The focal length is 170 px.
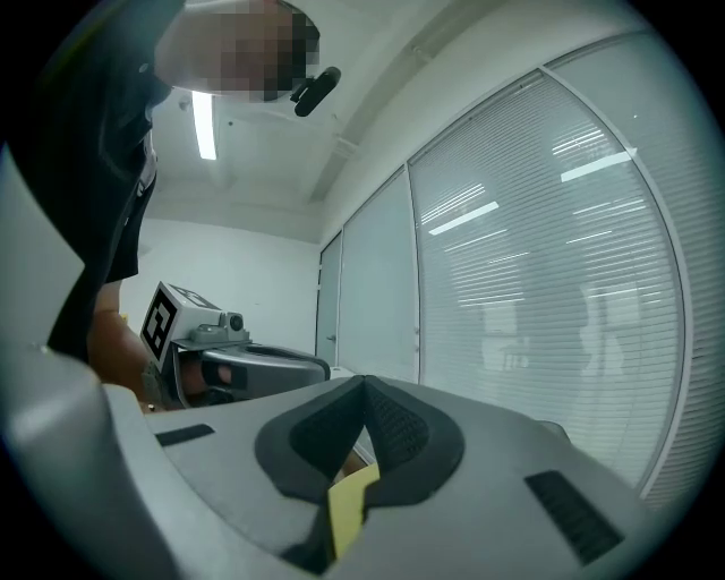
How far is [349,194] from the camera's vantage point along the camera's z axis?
1.996 metres

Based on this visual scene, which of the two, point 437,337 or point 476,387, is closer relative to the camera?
point 476,387

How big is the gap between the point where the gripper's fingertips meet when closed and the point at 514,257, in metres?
0.737

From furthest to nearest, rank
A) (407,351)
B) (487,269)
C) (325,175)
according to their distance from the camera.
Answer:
1. (325,175)
2. (407,351)
3. (487,269)

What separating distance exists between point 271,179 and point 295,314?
2337 millimetres

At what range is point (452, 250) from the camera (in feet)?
2.526

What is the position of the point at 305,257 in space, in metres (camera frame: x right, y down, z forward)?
(-0.977, -0.519, 2.740)

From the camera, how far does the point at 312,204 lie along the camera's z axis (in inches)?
117.00

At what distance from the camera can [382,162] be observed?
4.609 feet

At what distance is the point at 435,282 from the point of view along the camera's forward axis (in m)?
0.839

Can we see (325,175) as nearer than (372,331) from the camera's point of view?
No

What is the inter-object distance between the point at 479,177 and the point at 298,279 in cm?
257.9

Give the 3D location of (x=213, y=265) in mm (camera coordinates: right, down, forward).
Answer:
(-2221, -342, 2035)

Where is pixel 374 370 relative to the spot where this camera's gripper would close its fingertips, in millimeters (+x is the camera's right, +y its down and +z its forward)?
(83, 540, 1053)

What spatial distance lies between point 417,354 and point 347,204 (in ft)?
6.194

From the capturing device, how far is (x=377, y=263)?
1301 mm

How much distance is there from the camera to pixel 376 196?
1.447m

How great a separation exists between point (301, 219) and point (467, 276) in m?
2.903

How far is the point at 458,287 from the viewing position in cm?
72.8

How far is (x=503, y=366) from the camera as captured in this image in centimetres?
50.8

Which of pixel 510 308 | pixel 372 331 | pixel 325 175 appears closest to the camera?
pixel 510 308

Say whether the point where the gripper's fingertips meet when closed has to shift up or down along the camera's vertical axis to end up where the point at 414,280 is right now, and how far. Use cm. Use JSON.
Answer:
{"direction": "up", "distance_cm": 10.1}

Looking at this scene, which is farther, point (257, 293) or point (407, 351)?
point (257, 293)

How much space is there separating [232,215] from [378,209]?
2.469m

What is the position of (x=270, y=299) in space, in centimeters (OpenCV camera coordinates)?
(-140.6, 16.3, 237.5)

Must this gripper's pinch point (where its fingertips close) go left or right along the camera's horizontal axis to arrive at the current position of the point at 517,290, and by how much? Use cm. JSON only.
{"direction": "right", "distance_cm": 57.5}

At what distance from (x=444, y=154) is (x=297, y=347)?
2.797 m
